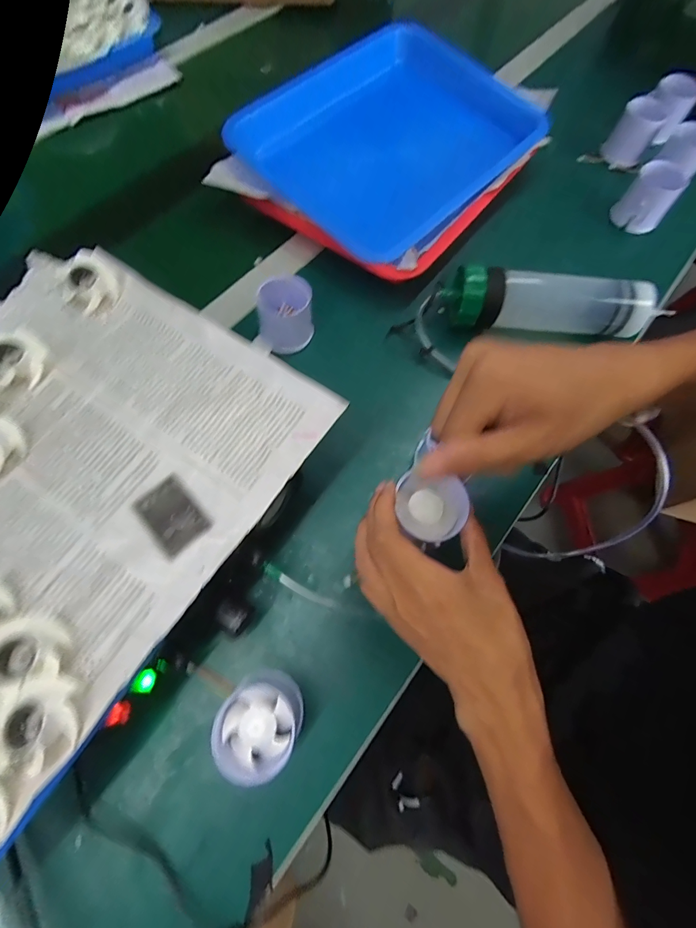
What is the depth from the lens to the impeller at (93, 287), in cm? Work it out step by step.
Edges: (64, 263), (116, 302)
Actual span across the line of sight ≈ 5.3 cm
Apparent span = sqrt((116 - 64)^2 + (302 - 263)^2) = 65 px
Focal length ≈ 390 px
Depth = focal length * actual span / apparent span = 390 * 5.3 / 65 = 31.8 cm
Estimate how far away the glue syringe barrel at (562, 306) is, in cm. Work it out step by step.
Edges: (440, 294), (659, 314)
Actual span across the line of sight ≈ 22.8 cm
Apparent span = sqrt((659 - 440)^2 + (314 - 294)^2) = 220 px
Depth = focal length * actual span / apparent span = 390 * 22.8 / 220 = 40.4 cm
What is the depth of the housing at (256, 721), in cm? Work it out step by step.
Edges: (257, 672), (256, 787)
Actual span across the line of sight ≈ 7.9 cm
Apparent span = sqrt((257 - 256)^2 + (787 - 672)^2) = 115 px
Depth = focal length * actual span / apparent span = 390 * 7.9 / 115 = 26.8 cm
